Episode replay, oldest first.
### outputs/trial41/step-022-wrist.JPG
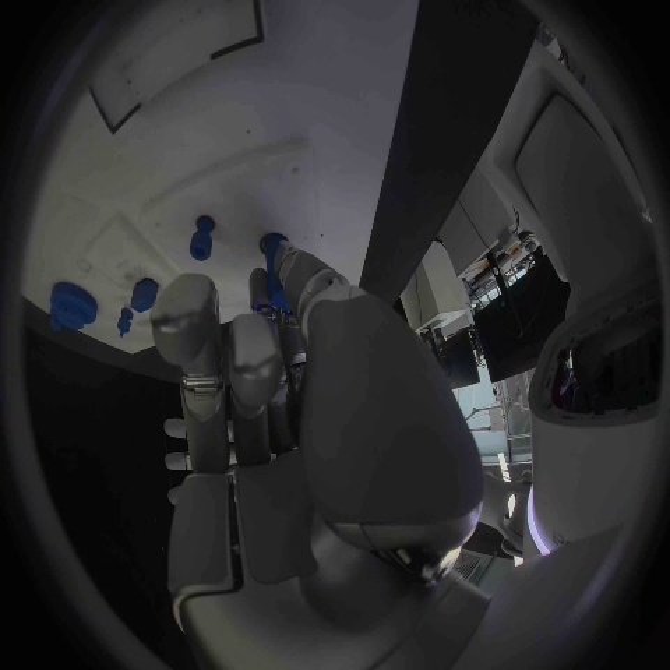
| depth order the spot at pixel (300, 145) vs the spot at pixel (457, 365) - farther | the spot at pixel (457, 365) |
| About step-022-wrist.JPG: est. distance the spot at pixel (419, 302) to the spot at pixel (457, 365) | 530 mm |
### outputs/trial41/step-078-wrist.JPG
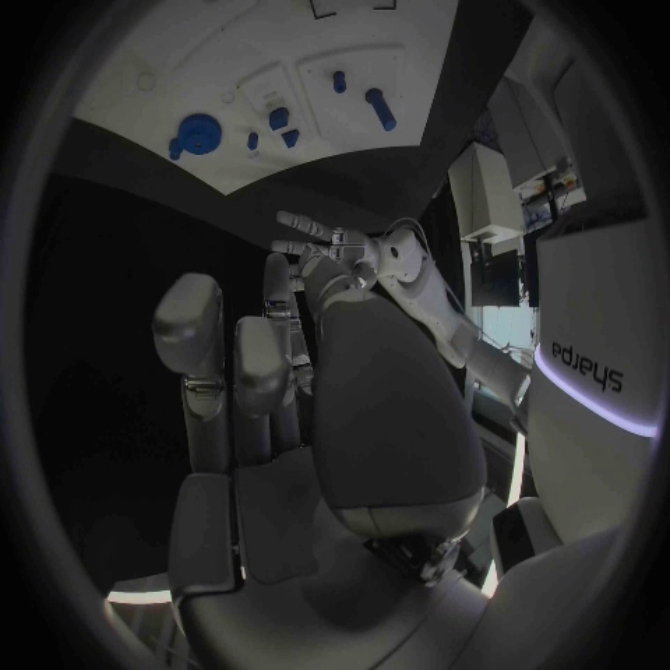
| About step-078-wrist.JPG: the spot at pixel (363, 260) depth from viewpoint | 347 mm |
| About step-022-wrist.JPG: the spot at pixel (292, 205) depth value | 109 mm |
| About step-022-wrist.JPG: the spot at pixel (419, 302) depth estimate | 1466 mm |
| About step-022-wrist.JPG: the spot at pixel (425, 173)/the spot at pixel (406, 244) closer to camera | the spot at pixel (425, 173) |
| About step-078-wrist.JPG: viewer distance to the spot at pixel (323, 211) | 478 mm |
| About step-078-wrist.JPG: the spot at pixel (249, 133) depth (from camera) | 193 mm |
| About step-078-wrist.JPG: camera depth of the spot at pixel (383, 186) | 375 mm |
